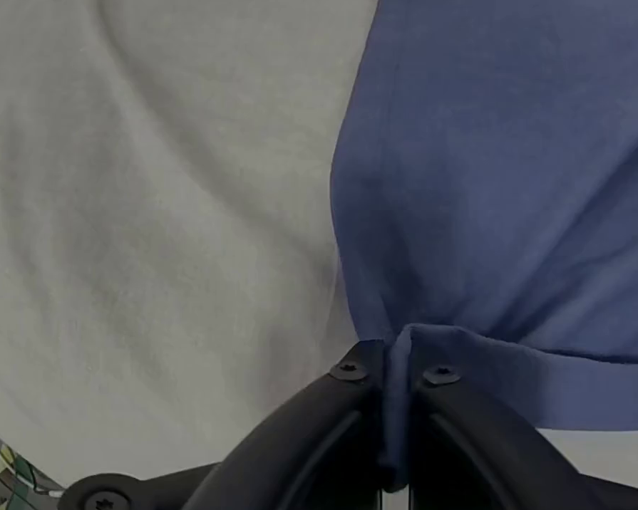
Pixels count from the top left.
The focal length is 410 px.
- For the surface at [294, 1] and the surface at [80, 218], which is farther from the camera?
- The surface at [294, 1].
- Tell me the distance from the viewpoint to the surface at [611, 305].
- 12.6 centimeters.
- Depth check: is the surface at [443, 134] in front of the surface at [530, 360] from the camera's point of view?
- No.
